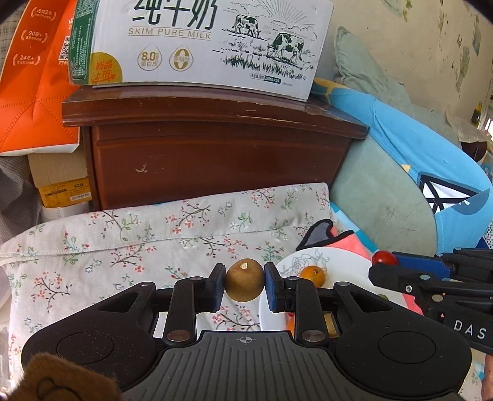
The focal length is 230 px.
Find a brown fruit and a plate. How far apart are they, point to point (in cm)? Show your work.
Brown fruit: pixel (243, 280), depth ≈ 13.0 cm
Plate: pixel (341, 265), depth ≈ 29.4 cm
Offset across the image ≈ 13.6 cm
Depth offset = 29.4 - 13.0 = 16.4 cm
Distance = sqrt(offset across the image^2 + depth offset^2) = sqrt(13.6^2 + 16.4^2) = 21.3 cm
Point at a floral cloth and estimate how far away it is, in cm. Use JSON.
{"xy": [65, 265], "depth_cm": 20.9}
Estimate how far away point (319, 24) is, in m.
0.269
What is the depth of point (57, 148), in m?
0.251
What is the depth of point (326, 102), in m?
0.470
